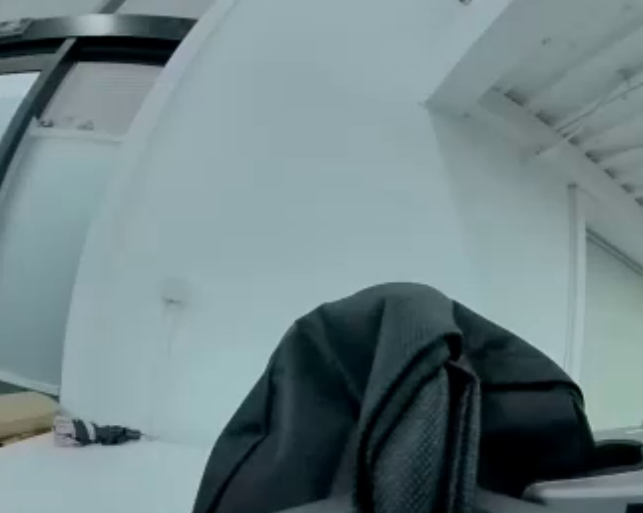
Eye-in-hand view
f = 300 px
If I drew a straight line from pixel column 210, row 104 to pixel column 456, row 249, how long would it be? Give it in feet. No need to be exact.
Answer:
around 4 ft
If I drew a straight line from pixel column 624, row 193 to pixel column 442, row 84, how long would it be? Give it in feet. No need to be exact.
Answer:
around 5 ft
If I drew a straight line from pixel column 476, row 86 to pixel column 227, row 90, how long would it be? Give it in feet. No need to be exact.
Answer:
around 4 ft
Which one is closer up, pixel column 624, row 193 or pixel column 210, row 104?
Answer:
pixel column 210, row 104
Which of these is closer to the viewer: pixel column 476, row 86 or pixel column 538, row 191?
Answer:
pixel column 476, row 86
